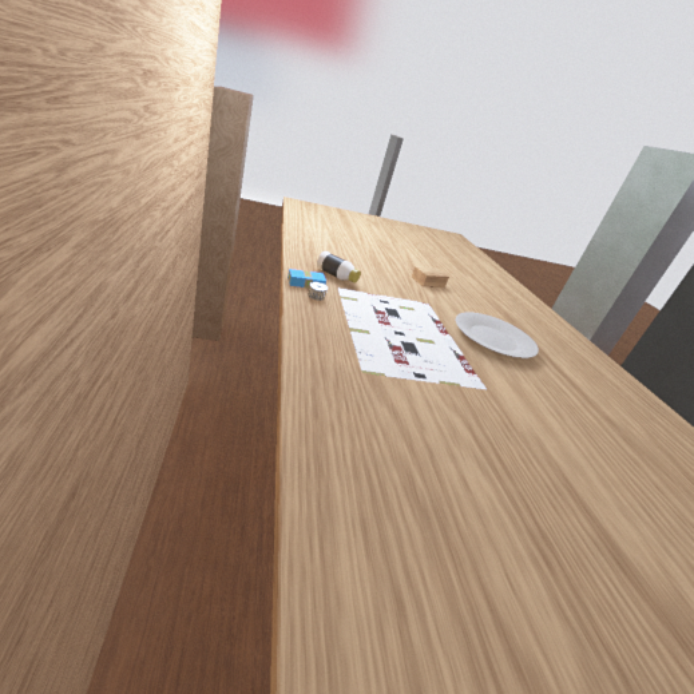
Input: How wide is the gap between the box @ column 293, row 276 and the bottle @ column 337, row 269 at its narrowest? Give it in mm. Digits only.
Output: 40
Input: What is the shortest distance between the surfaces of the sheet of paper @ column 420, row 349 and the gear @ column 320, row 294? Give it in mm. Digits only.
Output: 35
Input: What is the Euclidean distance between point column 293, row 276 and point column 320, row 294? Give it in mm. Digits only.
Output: 72
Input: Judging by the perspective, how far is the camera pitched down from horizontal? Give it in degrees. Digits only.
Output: 31
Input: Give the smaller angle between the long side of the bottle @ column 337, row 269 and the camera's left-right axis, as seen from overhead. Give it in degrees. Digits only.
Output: 34
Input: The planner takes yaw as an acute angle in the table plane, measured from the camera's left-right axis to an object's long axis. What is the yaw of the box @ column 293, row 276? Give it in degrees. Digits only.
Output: 14
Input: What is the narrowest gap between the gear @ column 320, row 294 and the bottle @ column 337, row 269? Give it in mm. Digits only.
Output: 90
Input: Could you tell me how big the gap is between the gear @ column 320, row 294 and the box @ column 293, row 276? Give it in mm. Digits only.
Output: 16
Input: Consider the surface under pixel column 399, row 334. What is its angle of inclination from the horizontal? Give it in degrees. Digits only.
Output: 0
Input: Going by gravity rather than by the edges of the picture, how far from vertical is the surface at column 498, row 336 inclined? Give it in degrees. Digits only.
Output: 88
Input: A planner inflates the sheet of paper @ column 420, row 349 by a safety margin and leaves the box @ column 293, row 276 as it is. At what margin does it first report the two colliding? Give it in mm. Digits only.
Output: 33
